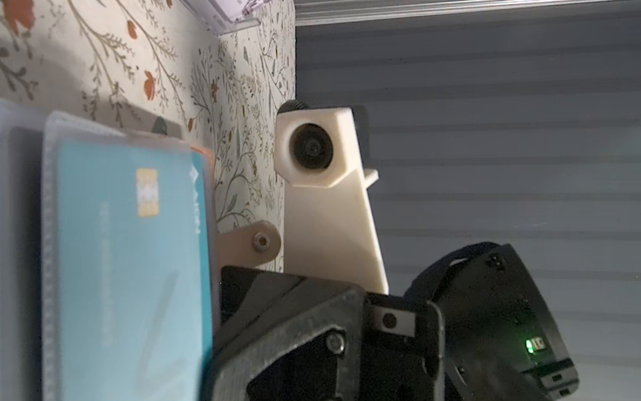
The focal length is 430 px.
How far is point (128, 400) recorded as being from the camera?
102mm

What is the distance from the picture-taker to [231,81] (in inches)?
12.31

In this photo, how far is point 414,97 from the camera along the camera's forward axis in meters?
0.81

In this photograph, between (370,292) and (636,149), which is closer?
(370,292)

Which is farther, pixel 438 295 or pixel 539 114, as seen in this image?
pixel 539 114

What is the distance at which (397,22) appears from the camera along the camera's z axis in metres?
0.82

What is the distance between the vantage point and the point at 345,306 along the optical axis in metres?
0.18

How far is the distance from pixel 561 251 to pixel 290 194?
69.7 centimetres

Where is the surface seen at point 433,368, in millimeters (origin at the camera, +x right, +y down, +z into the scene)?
(42, 59, 189)

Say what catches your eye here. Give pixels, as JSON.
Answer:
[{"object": "clear card rack", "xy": [236, 25]}]

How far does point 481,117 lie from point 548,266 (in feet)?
0.80

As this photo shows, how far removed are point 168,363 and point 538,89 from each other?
831 millimetres

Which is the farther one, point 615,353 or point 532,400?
point 615,353

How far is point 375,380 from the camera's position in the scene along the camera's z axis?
0.19 meters

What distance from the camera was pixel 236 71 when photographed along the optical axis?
1.081 feet

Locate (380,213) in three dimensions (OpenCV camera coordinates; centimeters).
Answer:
(9.8, 1.7, 79.4)

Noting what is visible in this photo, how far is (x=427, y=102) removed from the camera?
0.81m

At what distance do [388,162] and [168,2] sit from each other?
2.104 ft
